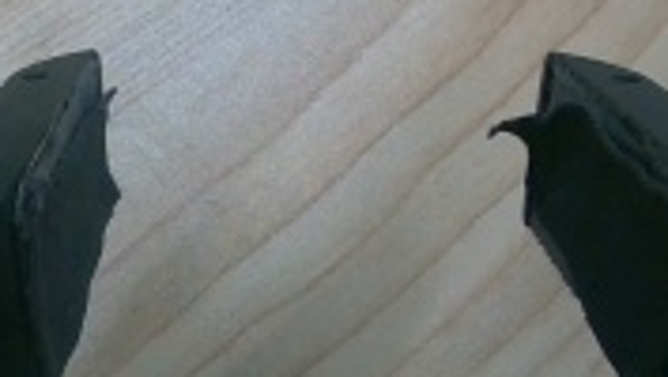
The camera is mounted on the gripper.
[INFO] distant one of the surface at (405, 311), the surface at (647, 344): The surface at (405, 311).
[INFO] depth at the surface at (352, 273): 5 inches.
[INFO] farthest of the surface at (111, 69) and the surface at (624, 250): The surface at (111, 69).
